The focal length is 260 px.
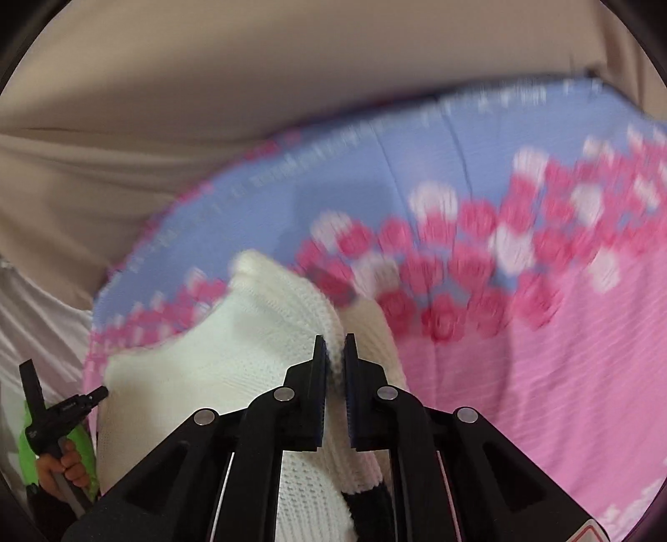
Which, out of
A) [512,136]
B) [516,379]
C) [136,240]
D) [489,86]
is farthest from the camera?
[136,240]

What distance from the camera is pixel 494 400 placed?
112 mm

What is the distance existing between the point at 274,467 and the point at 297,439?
0.048 ft

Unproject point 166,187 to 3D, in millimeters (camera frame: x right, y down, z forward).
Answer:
(-331, -177, 399)

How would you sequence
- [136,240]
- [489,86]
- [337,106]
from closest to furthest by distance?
[489,86] → [337,106] → [136,240]

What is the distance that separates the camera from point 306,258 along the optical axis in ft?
0.700

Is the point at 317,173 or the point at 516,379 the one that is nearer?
the point at 516,379

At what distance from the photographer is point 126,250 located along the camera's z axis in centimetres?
50.1

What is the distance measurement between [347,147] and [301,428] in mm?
262

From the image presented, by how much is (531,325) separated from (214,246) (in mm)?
324

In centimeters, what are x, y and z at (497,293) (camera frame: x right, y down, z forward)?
(10.1, 1.0, 13.5)

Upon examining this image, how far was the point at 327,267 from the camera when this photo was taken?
201 millimetres

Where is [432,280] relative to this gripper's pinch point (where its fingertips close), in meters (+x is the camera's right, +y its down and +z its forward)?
(0.063, -0.035, 0.030)

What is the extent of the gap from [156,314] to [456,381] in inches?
14.63

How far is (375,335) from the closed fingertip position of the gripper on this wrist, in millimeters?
21

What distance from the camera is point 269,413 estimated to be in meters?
0.067

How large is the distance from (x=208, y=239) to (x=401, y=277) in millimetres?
254

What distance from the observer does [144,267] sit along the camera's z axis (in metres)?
0.390

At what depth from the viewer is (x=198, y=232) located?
0.327m

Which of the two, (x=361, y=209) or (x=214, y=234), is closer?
(x=361, y=209)

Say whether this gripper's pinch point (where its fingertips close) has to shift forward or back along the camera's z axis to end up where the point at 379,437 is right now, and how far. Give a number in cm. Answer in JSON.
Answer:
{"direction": "back", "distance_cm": 6.7}

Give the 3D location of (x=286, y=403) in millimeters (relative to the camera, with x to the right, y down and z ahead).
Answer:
(-15, 39, 72)

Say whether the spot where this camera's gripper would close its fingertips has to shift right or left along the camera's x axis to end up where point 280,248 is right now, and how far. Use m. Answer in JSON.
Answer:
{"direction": "left", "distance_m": 0.051}

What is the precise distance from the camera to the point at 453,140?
0.188m

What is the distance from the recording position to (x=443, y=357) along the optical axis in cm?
13.7

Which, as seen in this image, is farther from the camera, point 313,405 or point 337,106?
point 337,106

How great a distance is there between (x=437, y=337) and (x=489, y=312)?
0.036 m
